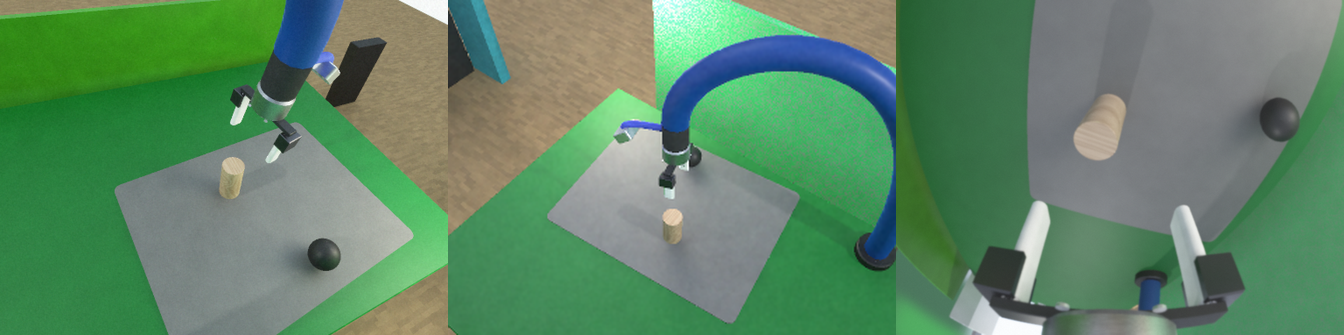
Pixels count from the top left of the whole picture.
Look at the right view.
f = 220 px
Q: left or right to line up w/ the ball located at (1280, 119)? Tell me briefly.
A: Right, that's it.
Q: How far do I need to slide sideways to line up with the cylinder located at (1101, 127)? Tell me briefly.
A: It comes to 1.0 centimetres to the left.
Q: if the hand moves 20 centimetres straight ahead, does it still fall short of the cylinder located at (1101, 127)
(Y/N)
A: N
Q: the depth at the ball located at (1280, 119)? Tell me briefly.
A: I'd say 19.2 centimetres.
